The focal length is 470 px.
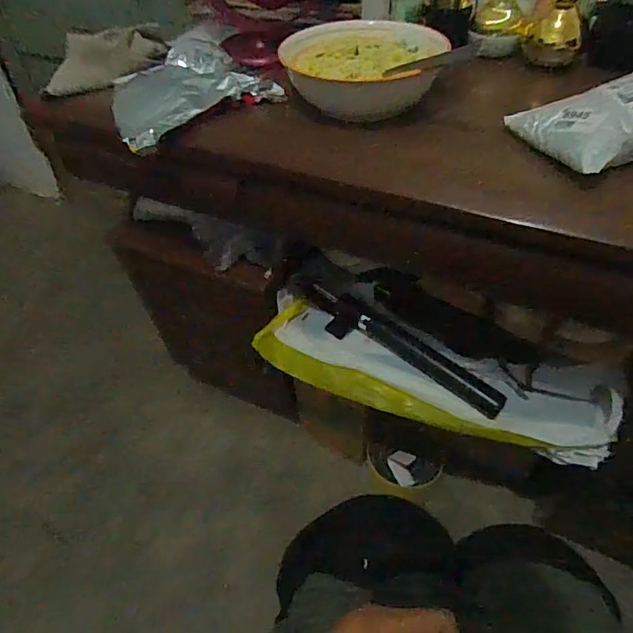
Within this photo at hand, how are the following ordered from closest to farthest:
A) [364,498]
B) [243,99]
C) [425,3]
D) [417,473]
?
[364,498], [243,99], [425,3], [417,473]

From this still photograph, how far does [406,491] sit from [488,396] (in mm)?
327

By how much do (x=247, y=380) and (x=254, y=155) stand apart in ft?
1.595

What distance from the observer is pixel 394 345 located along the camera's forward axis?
2.282ft

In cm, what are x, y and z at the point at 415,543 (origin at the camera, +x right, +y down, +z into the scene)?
(8.6, 19.5, 40.9)

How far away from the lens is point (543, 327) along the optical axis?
600 millimetres

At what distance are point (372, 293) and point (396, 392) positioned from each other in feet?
0.491

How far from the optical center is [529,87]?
61.5 cm

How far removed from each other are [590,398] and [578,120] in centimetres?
33.6

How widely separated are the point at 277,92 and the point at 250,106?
3.6cm

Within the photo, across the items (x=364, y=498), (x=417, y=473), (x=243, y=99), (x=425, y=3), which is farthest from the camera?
(x=417, y=473)

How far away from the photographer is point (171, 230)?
0.884 m

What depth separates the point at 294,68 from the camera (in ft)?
1.619

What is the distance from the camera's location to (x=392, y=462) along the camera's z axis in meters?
0.869

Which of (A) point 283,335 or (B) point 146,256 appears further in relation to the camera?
(B) point 146,256

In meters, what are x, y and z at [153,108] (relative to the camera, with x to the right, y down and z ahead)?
(-0.186, -0.237, 0.541)

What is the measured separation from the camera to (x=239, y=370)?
3.132ft

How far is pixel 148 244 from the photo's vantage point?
34.12 inches

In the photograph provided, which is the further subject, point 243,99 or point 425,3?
point 425,3

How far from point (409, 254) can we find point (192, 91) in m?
0.350

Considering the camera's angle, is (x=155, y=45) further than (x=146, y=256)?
No

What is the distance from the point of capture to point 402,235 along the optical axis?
671 mm

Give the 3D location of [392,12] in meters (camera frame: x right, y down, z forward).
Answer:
(0.101, -0.405, 0.633)
